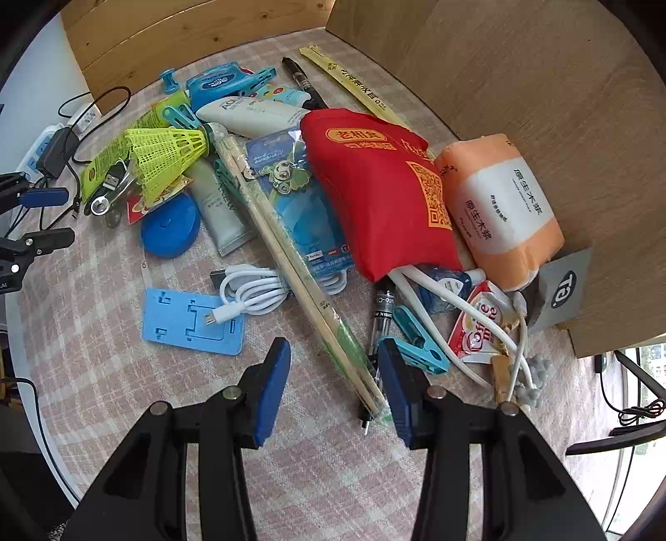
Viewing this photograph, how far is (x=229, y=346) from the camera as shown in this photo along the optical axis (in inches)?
5.29

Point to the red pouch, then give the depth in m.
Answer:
[386,195], 0.094 m

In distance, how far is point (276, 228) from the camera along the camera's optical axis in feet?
0.430

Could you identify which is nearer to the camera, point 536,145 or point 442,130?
point 536,145

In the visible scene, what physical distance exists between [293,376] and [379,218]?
99 mm

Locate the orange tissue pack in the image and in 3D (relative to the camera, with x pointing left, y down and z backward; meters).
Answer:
(499, 207), at (-0.096, -0.040, -0.126)

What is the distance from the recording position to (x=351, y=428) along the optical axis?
0.132m

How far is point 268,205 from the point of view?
13.4 centimetres

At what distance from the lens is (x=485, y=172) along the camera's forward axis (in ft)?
0.422

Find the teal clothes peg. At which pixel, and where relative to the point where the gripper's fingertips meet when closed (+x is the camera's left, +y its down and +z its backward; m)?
(421, 339), offset (-0.049, 0.001, -0.013)

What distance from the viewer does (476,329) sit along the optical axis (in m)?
0.150

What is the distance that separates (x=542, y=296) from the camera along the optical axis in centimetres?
13.6

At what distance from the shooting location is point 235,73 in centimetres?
17.7

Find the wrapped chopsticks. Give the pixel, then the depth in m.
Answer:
(291, 258), 0.131 m

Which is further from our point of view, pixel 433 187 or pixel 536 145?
pixel 536 145

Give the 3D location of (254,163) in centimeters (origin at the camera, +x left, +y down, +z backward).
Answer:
(4.8, -6.7, -13.7)

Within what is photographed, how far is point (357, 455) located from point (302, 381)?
5.9 cm

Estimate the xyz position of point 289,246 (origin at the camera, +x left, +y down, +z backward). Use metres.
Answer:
(0.024, -0.015, -0.131)

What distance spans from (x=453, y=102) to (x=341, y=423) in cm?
26.5

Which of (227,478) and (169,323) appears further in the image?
(169,323)

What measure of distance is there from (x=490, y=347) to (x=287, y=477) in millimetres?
157
